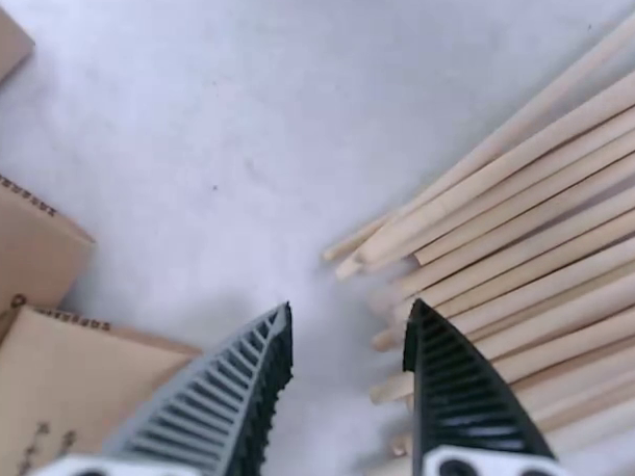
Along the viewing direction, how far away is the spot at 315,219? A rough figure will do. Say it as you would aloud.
Seventeen centimetres
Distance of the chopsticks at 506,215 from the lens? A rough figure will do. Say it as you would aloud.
Sixteen centimetres
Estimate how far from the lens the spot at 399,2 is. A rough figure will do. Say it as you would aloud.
Eighteen centimetres
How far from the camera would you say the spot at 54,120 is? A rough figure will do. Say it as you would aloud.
Nineteen centimetres
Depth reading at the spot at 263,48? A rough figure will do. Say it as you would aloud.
Eighteen centimetres
